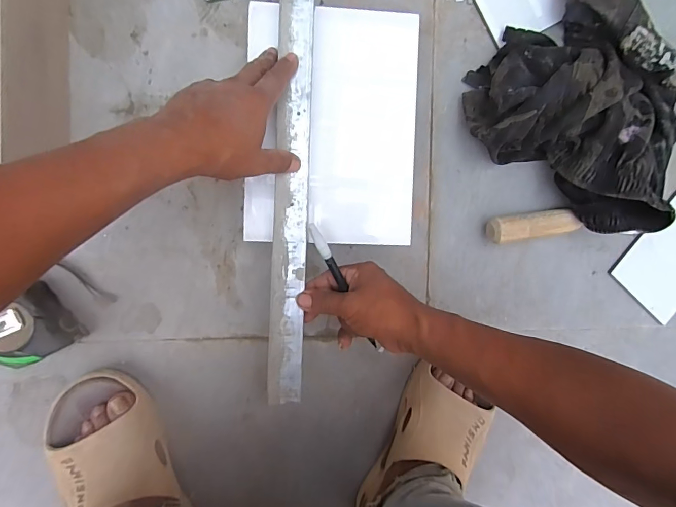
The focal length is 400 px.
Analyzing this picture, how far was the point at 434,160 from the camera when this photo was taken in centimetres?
49.5

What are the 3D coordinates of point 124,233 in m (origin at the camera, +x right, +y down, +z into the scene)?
(-0.245, -0.025, 0.486)

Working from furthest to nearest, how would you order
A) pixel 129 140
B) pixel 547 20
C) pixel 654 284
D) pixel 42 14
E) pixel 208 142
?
1. pixel 654 284
2. pixel 547 20
3. pixel 42 14
4. pixel 208 142
5. pixel 129 140

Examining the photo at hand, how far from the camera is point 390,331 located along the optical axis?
37.6 cm

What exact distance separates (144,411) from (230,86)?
358 millimetres

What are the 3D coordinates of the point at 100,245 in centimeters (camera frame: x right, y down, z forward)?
(-27.0, -1.2, 48.5)

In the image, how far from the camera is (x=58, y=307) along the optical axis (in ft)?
1.54

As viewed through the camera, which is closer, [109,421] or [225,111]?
[225,111]

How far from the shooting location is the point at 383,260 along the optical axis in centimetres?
50.4

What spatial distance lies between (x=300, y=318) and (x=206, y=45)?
1.078ft

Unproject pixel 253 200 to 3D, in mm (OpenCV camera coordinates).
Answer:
(-88, -58, 433)

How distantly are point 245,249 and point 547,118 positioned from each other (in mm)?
381

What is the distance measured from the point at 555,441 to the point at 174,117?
1.194ft

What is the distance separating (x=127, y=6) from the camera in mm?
455

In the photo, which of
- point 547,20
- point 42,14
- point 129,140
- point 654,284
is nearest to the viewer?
point 129,140

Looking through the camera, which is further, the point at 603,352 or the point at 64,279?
the point at 603,352

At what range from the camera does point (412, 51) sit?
1.369 feet

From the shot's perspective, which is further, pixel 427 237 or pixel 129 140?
pixel 427 237

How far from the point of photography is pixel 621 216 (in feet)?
1.44

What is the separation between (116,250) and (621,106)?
23.35 inches

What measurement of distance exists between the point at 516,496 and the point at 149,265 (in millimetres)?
558

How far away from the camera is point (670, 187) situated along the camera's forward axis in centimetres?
51.8

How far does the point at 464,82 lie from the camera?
0.48m
